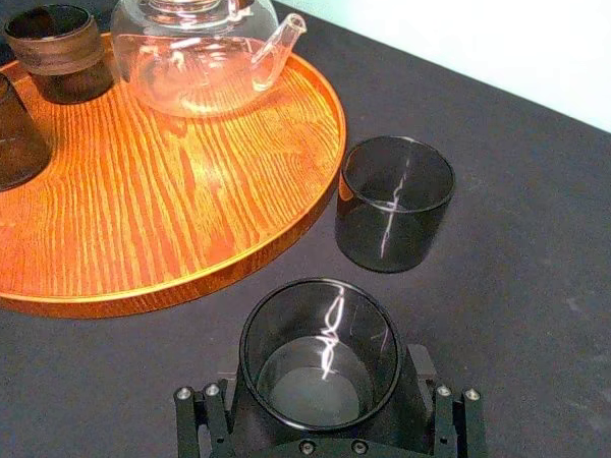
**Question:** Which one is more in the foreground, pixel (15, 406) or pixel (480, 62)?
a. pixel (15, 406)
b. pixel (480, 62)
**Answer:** a.

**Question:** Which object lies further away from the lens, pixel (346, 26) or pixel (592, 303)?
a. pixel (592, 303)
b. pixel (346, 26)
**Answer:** b.

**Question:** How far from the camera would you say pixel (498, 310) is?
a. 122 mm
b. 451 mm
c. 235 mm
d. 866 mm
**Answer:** c.

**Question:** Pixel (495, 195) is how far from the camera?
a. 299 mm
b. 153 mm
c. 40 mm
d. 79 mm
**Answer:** a.

